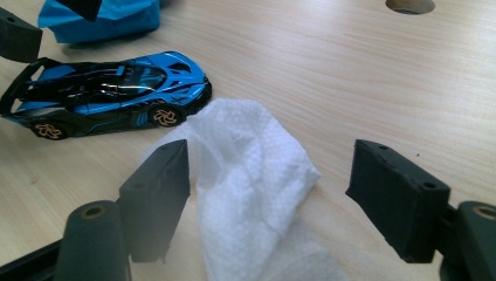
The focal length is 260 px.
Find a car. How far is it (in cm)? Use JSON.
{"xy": [84, 98], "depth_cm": 18.8}
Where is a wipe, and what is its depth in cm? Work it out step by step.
Location: (254, 172)
Endpoints: (200, 232), (316, 170)
Size in the image = √((316 - 200)² + (232 - 170)²) = 132 px
Physical size ≈ 7.0 cm
Depth = focal length × physical size / size in the image = 260 × 7.0 / 132 = 13.8 cm
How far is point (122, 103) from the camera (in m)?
0.18
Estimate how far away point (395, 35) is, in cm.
24.4
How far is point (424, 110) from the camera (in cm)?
18.3
